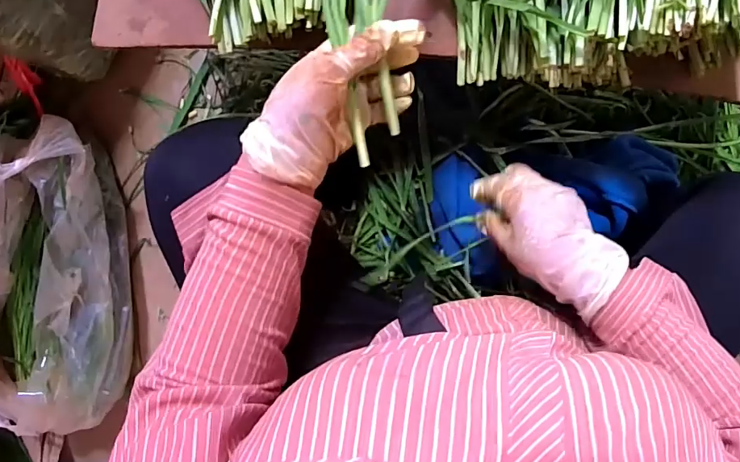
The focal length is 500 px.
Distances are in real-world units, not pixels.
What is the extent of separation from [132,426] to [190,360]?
2.44 inches

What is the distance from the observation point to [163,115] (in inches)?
33.21

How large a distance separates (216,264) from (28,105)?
92.4cm

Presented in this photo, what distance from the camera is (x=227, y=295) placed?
0.309m

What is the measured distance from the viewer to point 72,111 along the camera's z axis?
2.856 feet

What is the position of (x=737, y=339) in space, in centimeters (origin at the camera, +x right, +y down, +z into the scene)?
(34.8, 11.3, 37.4)

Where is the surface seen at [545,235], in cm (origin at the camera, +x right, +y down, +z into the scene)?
(13.0, 0.4, 35.4)

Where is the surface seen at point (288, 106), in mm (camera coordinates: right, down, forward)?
(-54, -79, 309)

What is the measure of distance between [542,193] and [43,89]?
1.027 meters

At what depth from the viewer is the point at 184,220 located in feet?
1.126

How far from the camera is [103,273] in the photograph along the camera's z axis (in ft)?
2.606

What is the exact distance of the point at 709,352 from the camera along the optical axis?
29.4cm

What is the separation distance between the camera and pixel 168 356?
310 millimetres

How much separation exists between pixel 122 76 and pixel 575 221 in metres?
0.846

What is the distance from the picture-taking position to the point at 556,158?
0.540 metres

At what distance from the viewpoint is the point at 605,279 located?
1.062 ft
